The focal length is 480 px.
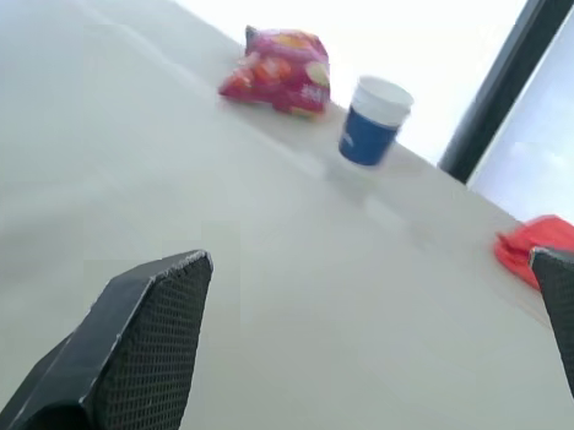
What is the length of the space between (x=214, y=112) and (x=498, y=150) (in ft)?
1.729

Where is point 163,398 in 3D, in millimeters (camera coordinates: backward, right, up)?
(-75, -19, -29)

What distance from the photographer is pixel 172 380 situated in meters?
0.079

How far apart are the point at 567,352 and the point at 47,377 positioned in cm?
8.5

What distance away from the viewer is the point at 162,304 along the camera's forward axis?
3.03 inches

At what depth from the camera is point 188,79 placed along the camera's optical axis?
0.642 m

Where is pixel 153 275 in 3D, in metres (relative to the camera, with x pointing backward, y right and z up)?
(-0.078, -0.021, -0.010)

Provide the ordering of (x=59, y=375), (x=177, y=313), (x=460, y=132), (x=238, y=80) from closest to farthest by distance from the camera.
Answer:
(x=59, y=375) → (x=177, y=313) → (x=238, y=80) → (x=460, y=132)

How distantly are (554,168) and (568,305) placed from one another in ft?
2.702

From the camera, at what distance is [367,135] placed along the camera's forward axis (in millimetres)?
574

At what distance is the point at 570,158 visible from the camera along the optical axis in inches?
30.51

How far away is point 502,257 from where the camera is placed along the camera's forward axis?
53.5 centimetres

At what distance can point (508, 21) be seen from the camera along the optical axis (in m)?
0.795

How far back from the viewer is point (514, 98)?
0.809 metres

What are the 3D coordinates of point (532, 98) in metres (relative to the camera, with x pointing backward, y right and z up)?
(-0.790, 0.416, 0.198)

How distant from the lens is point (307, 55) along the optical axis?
659mm

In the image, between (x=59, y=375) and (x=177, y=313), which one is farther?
(x=177, y=313)

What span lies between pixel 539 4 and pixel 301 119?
0.435 m

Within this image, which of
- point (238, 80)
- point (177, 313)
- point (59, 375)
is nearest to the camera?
point (59, 375)

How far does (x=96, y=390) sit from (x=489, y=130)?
0.889 meters

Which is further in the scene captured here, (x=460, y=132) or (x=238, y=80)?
(x=460, y=132)

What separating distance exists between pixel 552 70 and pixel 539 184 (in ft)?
0.623
